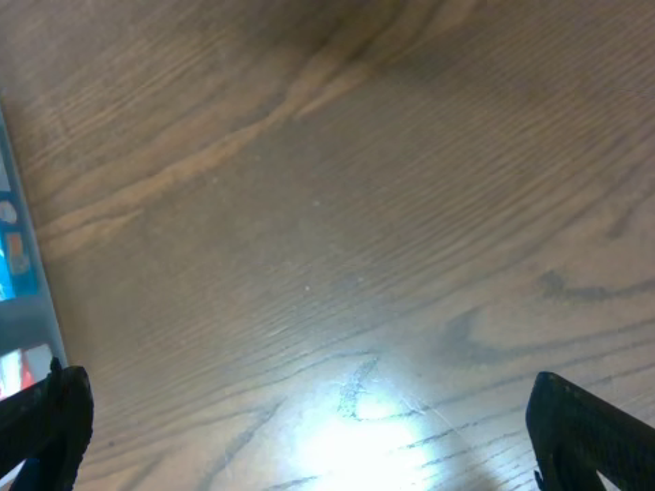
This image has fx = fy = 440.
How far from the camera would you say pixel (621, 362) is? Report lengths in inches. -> 12.0 in.
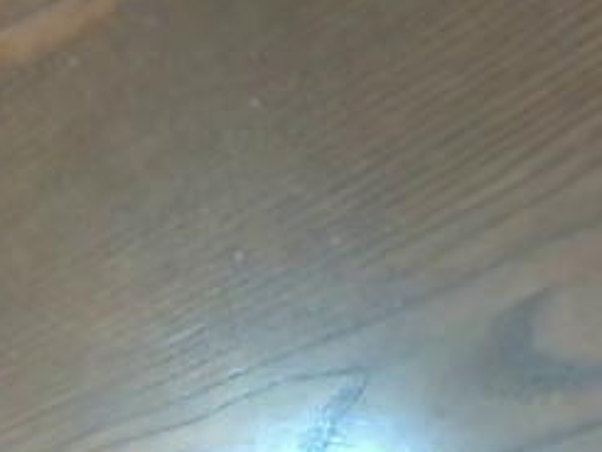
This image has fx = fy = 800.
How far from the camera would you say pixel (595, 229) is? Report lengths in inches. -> 12.4 in.
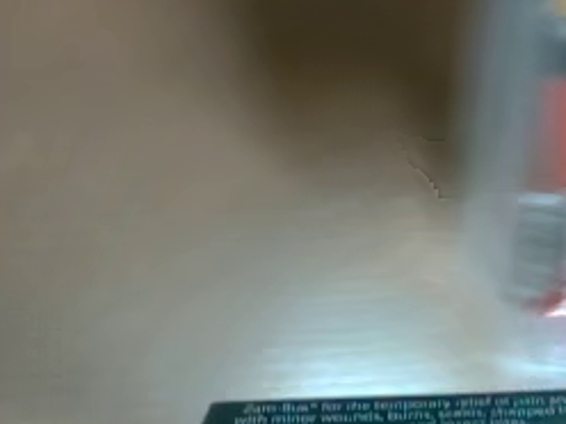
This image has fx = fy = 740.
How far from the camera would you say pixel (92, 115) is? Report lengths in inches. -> 8.9 in.
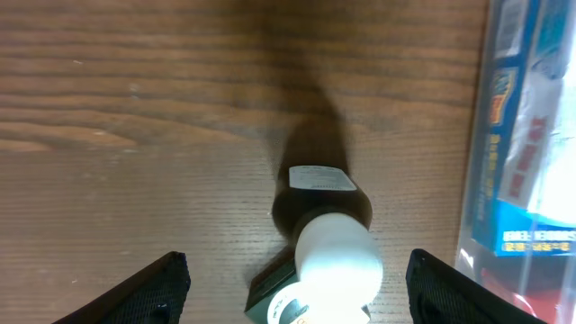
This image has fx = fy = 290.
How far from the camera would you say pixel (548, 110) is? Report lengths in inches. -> 5.9 in.
